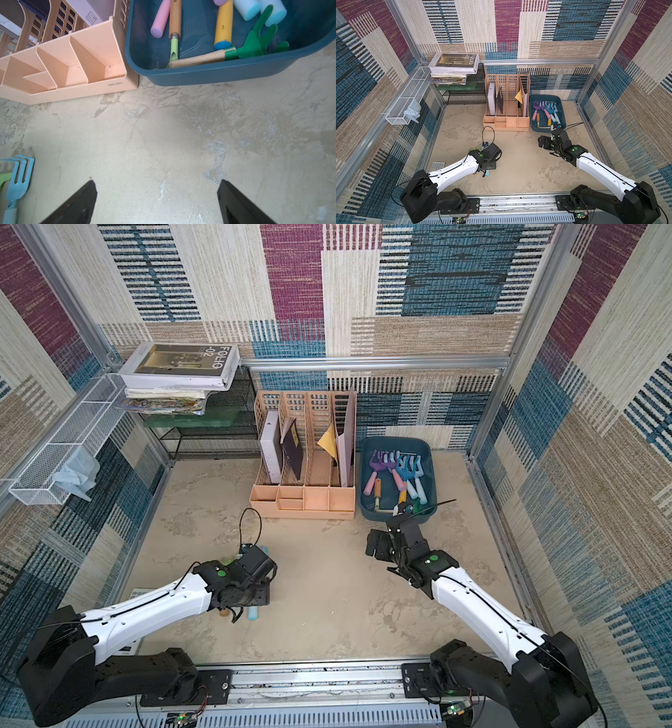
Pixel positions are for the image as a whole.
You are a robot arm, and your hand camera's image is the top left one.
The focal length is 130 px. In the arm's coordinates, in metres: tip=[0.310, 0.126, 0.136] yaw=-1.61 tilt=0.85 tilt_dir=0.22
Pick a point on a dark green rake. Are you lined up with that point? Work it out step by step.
Dark green rake: at (257, 44)
Spot straight below the gripper: (181, 179)
Error right in the image ≈ 0.134 m
Error up in the image ≈ 0.187 m
Image right, in the arm's axes = (cos(yaw), sin(yaw)) = (cos(-1.61), sin(-1.61)) = (-0.039, -0.999)
Image up, in the arm's axes = (-sin(yaw), cos(yaw)) = (0.999, -0.039)
Move = error right × image right + error up × image up = 0.134 × (-0.039, -0.999) + 0.187 × (0.999, -0.039) = (0.182, -0.141) m
New position = tip + move = (0.310, 0.126) + (0.182, -0.141) = (0.492, -0.015) m
Distance to move = √(0.182² + (-0.141)²) = 0.230 m
Lined up (within 0.02 m)? 0.230 ≥ 0.02, so no
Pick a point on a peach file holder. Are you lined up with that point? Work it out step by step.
Peach file holder: at (73, 91)
Spot straight below the gripper: (181, 179)
Error right in the image ≈ -0.208 m
Error up in the image ≈ 0.155 m
Image right, in the arm's axes = (cos(yaw), sin(yaw)) = (cos(-1.61), sin(-1.61)) = (-0.039, -0.999)
Image up, in the arm's axes = (-sin(yaw), cos(yaw)) = (0.999, -0.039)
Move = error right × image right + error up × image up = -0.208 × (-0.039, -0.999) + 0.155 × (0.999, -0.039) = (0.163, 0.202) m
New position = tip + move = (0.310, 0.126) + (0.163, 0.202) = (0.473, 0.328) m
Distance to move = √(0.163² + 0.202²) = 0.260 m
Lined up (within 0.02 m)? 0.260 ≥ 0.02, so no
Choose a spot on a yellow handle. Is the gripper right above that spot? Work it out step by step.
Yellow handle: at (223, 24)
Spot straight below the gripper: (181, 179)
Error right in the image ≈ 0.086 m
Error up in the image ≈ 0.216 m
Image right, in the arm's axes = (cos(yaw), sin(yaw)) = (cos(-1.61), sin(-1.61)) = (-0.039, -0.999)
Image up, in the arm's axes = (-sin(yaw), cos(yaw)) = (0.999, -0.039)
Move = error right × image right + error up × image up = 0.086 × (-0.039, -0.999) + 0.216 × (0.999, -0.039) = (0.212, -0.094) m
New position = tip + move = (0.310, 0.126) + (0.212, -0.094) = (0.522, 0.032) m
Distance to move = √(0.212² + (-0.094)²) = 0.232 m
Lined up (within 0.02 m)? 0.232 ≥ 0.02, so no
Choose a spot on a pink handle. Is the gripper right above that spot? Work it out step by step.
Pink handle: at (160, 20)
Spot straight below the gripper: (181, 179)
Error right in the image ≈ -0.020 m
Error up in the image ≈ 0.271 m
Image right, in the arm's axes = (cos(yaw), sin(yaw)) = (cos(-1.61), sin(-1.61)) = (-0.039, -0.999)
Image up, in the arm's axes = (-sin(yaw), cos(yaw)) = (0.999, -0.039)
Move = error right × image right + error up × image up = -0.020 × (-0.039, -0.999) + 0.271 × (0.999, -0.039) = (0.272, 0.009) m
New position = tip + move = (0.310, 0.126) + (0.272, 0.009) = (0.582, 0.135) m
Distance to move = √(0.272² + 0.009²) = 0.272 m
Lined up (within 0.02 m)? 0.272 ≥ 0.02, so no
